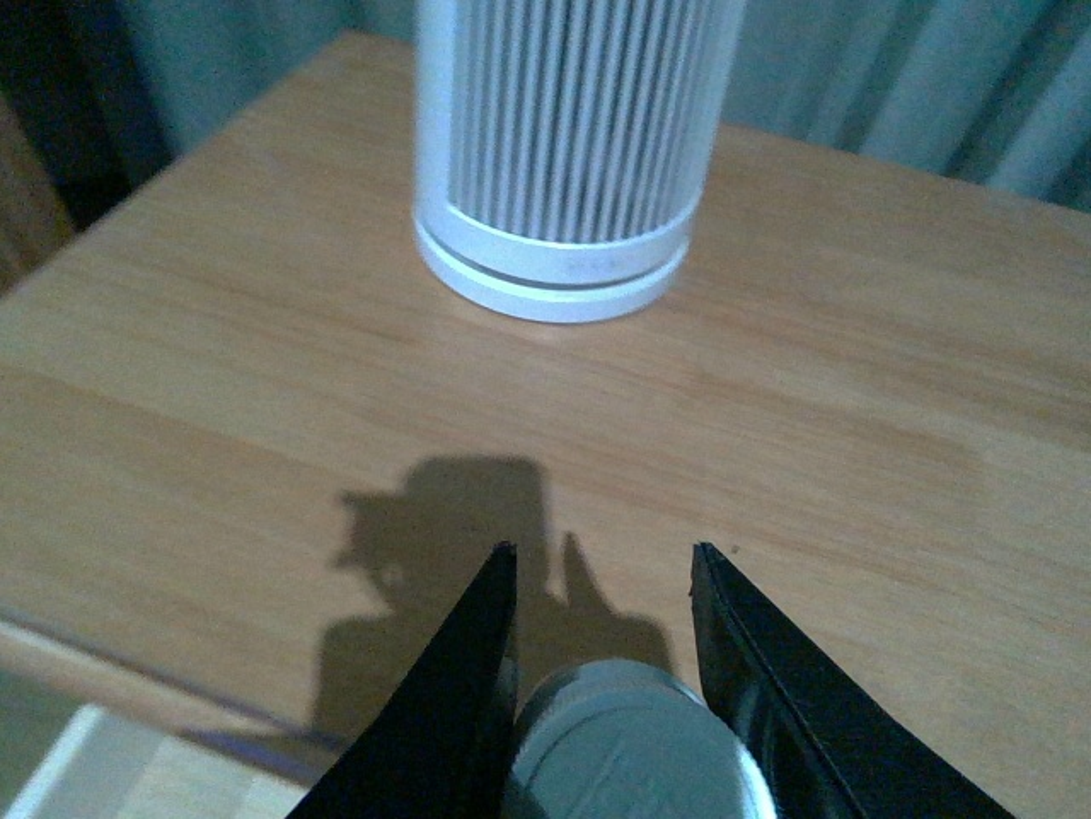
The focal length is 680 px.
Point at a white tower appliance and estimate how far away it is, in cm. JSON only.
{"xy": [571, 154], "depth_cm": 23.4}
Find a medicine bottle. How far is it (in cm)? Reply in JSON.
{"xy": [640, 751], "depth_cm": 7.1}
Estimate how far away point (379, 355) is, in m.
0.259
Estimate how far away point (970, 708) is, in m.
0.196
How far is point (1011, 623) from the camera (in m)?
0.215
